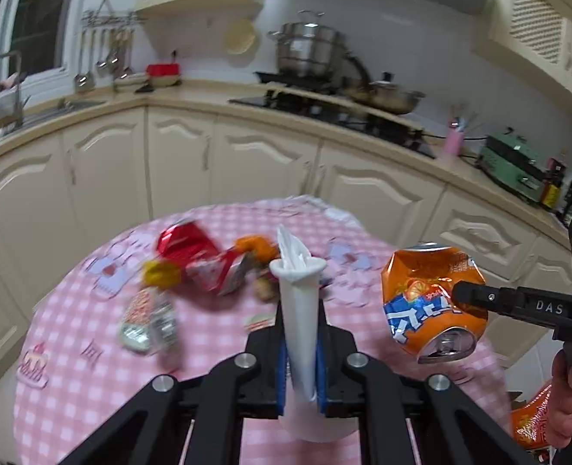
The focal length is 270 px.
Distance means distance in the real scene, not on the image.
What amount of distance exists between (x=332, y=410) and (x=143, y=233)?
0.37 meters

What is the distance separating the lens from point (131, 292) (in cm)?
26.4

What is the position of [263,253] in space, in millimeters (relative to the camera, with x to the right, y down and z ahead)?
(-27, 24, 312)

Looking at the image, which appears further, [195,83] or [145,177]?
[195,83]

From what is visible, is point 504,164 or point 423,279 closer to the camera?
point 423,279

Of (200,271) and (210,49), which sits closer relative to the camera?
(200,271)

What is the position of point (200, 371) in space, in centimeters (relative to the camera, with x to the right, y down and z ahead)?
(-7.9, 12.4, 20.9)

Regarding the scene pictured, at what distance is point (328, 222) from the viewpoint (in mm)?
452

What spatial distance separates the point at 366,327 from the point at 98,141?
43.76 inches

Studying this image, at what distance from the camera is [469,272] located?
0.622 feet

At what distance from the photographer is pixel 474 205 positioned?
67.0 cm

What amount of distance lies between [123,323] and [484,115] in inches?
57.66

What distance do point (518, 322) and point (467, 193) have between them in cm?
66.8

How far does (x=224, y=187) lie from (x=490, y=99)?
129.6 centimetres

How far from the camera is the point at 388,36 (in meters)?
0.94

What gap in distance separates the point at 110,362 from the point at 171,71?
67.47 inches

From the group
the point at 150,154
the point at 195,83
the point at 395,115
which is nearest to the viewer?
the point at 395,115

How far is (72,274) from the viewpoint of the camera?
259 millimetres

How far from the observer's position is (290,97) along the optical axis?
93.7cm

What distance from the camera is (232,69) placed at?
1.33m

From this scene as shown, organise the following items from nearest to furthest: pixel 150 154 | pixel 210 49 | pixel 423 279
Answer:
pixel 423 279 → pixel 150 154 → pixel 210 49

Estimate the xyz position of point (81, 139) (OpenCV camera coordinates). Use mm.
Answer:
(-781, -357, 743)

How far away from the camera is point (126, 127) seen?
3.086ft
